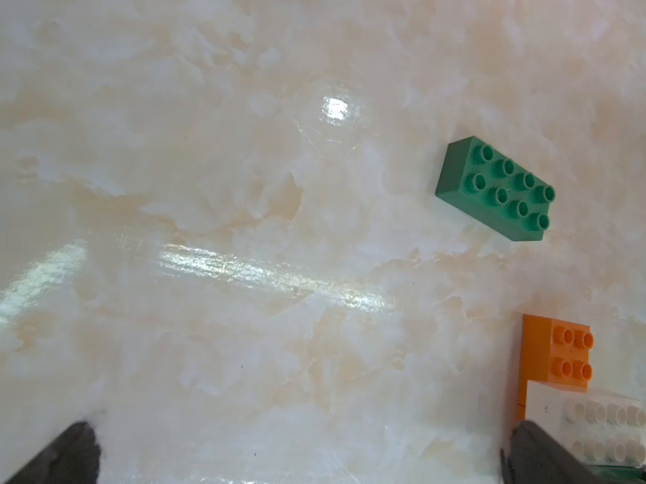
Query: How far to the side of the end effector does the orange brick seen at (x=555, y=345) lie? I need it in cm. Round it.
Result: Probably 14 cm right.
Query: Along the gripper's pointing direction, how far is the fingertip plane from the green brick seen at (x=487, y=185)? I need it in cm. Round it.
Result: Looks like 15 cm.
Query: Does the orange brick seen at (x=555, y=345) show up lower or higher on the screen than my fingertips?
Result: The orange brick seen at (x=555, y=345) is higher in the image.
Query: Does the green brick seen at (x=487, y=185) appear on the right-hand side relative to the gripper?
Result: yes
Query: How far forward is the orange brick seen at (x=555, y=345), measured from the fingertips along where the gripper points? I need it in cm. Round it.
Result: Roughly 12 cm.
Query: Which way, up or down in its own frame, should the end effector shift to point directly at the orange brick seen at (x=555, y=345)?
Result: Move down.
